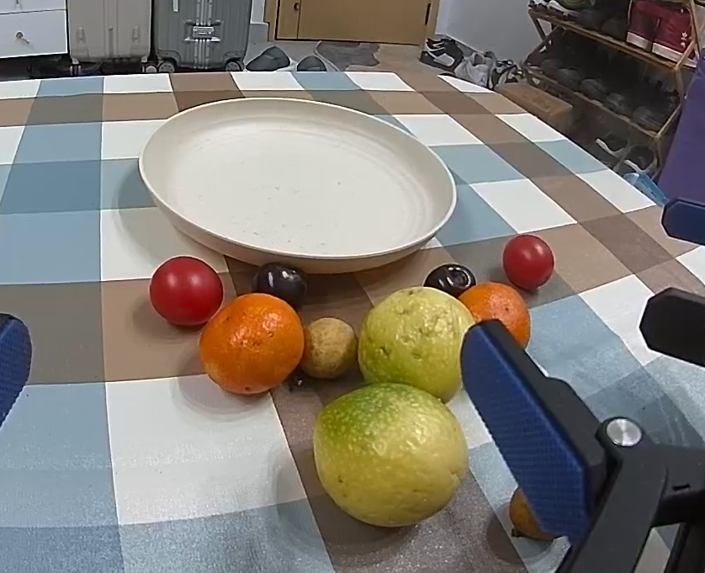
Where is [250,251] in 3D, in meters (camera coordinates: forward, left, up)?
(0.239, 0.048, 0.016)

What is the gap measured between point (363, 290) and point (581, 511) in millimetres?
204

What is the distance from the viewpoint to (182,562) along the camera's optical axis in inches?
5.79

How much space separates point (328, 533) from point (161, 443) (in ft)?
0.228

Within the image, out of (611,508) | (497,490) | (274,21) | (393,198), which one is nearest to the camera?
(611,508)

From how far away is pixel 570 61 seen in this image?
1600mm

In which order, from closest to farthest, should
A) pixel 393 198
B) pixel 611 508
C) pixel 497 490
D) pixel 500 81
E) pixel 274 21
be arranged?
pixel 611 508 → pixel 497 490 → pixel 393 198 → pixel 500 81 → pixel 274 21

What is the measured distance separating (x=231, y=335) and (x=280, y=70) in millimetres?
1740

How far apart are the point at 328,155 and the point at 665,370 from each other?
0.902 ft

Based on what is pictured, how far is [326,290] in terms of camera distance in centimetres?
26.6

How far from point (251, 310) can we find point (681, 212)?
0.201 metres

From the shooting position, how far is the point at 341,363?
8.19 inches

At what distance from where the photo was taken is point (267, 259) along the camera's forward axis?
0.795 ft

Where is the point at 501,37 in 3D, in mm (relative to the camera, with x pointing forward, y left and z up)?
(2100, -727, 1075)

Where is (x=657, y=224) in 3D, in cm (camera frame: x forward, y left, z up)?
(39.1, -26.6, 3.6)

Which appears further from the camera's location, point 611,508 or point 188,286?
point 188,286

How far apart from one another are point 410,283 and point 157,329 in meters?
0.135

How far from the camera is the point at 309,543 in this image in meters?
0.164

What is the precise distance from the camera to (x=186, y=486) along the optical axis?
16.9 centimetres

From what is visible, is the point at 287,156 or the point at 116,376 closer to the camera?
the point at 116,376

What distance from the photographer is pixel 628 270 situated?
1.083 feet

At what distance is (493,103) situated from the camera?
0.550 m

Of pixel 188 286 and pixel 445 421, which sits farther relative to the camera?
pixel 188 286
